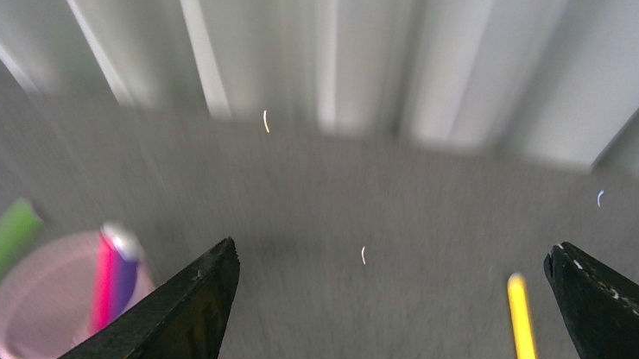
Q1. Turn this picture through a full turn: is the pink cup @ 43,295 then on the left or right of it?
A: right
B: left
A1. B: left

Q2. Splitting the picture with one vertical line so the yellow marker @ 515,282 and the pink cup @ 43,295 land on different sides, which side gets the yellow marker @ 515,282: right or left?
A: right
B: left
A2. A: right

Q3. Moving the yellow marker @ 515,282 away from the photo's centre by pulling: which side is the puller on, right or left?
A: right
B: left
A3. A: right

